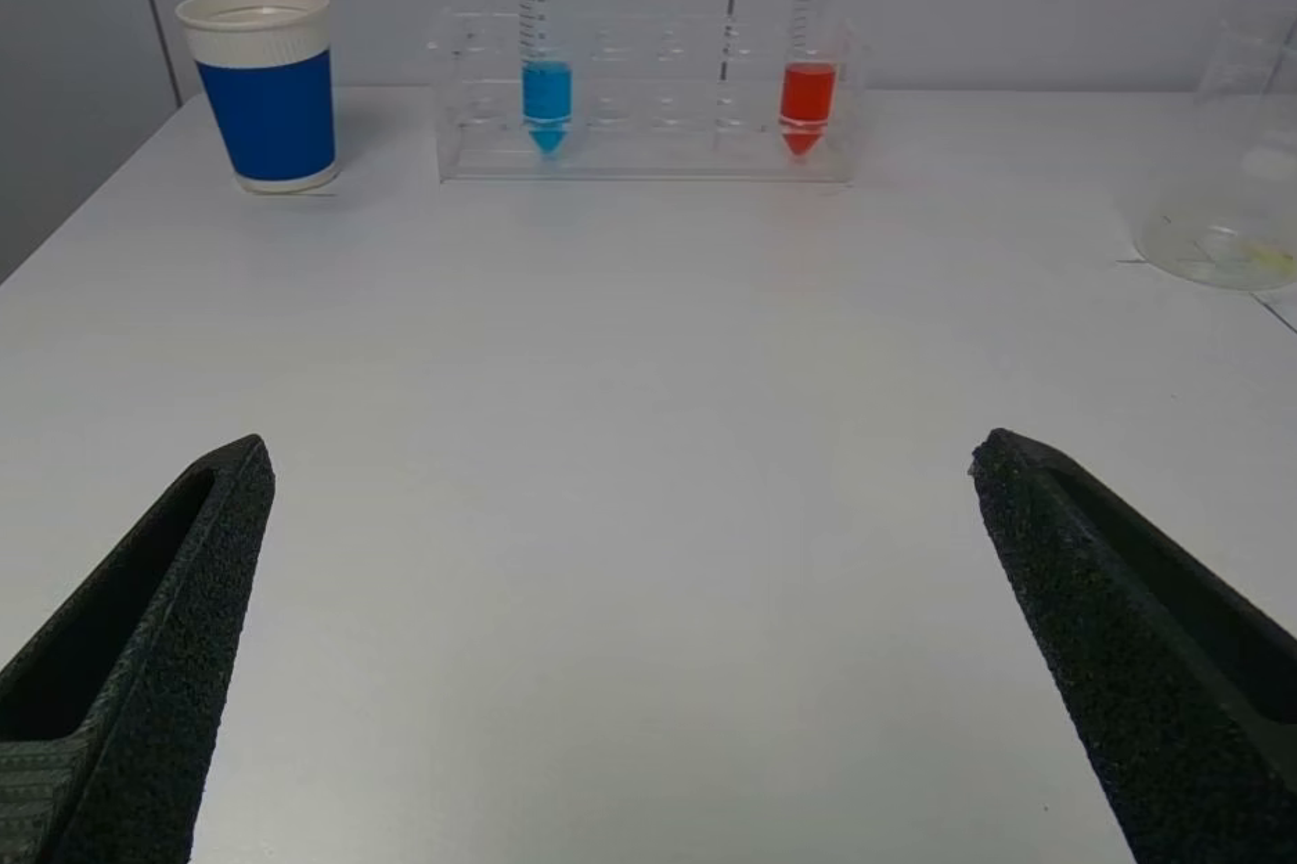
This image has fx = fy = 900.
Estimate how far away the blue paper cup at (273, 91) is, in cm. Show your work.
Real span: about 6.3 cm
Edge pixels: (208, 95), (330, 89)
Apparent span = sqrt((330 - 208)^2 + (95 - 89)^2) = 122 px
Distance = focal length * real span / apparent span = 900 * 6.3 / 122 = 46.5 cm
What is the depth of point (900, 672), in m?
0.257
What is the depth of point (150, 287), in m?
0.428
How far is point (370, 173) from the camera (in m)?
0.527
